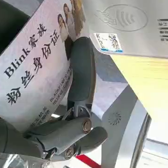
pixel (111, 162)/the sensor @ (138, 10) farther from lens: Pixel (111, 162).
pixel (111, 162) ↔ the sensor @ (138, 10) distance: 3.9 ft.
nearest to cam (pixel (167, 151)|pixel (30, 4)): Pixel (30, 4).
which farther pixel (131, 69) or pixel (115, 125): Pixel (115, 125).
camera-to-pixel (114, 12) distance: 0.5 ft.
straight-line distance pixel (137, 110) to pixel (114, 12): 4.2 ft.
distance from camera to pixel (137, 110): 4.4 ft.
